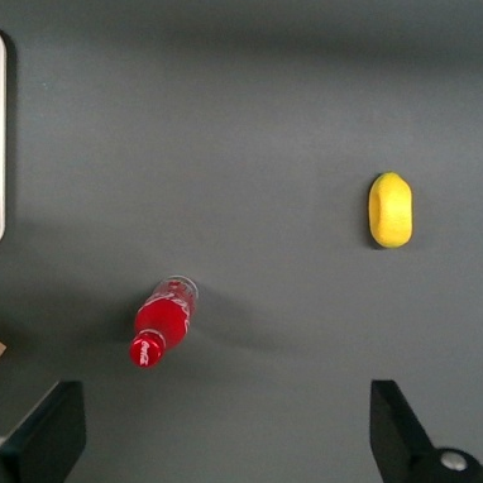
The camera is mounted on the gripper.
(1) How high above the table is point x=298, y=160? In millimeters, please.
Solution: 0 mm
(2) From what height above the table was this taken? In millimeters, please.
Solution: 589 mm
